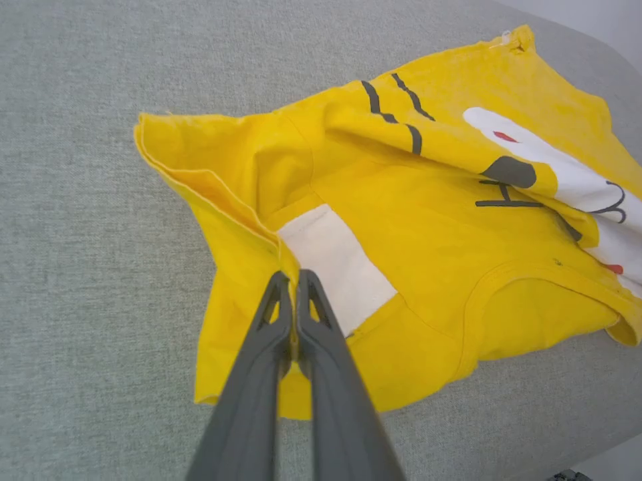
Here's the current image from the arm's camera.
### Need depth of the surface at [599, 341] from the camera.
8.7in

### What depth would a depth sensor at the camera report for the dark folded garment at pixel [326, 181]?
No dark folded garment in this image

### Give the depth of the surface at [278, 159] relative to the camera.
6.1in

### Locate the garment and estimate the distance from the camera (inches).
[436, 220], 7.8in

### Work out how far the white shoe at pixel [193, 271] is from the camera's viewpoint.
No white shoe in this image

